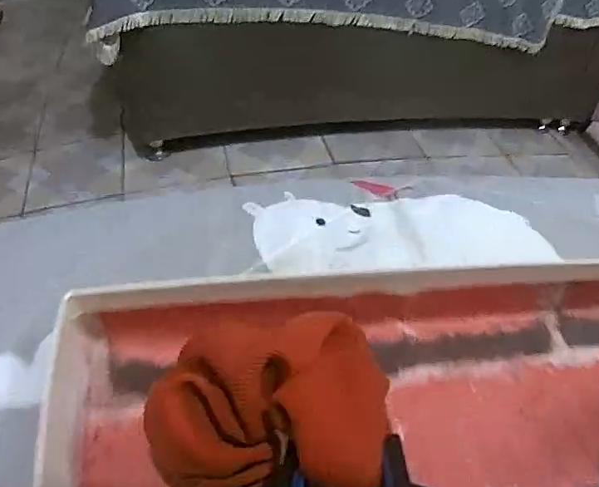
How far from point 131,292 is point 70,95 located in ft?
6.162

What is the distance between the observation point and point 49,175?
4.743 feet

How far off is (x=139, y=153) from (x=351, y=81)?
26.39 inches

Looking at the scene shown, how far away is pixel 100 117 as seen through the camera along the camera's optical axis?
165.6 cm

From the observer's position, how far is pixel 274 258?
0.773 ft

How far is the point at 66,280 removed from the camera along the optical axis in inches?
8.75

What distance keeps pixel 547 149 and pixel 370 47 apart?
2.710ft

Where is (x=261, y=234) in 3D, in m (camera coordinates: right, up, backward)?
(-0.018, 0.004, -0.245)

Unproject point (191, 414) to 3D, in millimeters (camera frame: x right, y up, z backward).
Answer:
(-25, -38, -110)

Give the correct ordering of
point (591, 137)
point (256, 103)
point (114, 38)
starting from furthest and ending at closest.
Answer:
1. point (591, 137)
2. point (256, 103)
3. point (114, 38)

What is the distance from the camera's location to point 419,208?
0.870 ft

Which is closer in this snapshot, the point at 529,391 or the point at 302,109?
the point at 529,391

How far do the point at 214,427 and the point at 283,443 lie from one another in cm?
1.7

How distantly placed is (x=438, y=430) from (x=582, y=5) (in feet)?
5.454

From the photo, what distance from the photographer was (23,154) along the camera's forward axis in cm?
151.4

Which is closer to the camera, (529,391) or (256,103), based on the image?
(529,391)

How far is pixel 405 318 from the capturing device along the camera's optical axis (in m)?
0.214

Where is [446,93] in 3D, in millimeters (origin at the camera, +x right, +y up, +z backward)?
(452, 485, -1527)

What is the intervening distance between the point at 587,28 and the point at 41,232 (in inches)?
68.87

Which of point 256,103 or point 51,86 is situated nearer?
point 256,103

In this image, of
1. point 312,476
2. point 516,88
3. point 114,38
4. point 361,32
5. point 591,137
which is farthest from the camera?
point 591,137

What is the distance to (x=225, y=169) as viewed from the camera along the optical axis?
1.486 m

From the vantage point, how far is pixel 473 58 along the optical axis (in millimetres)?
1441
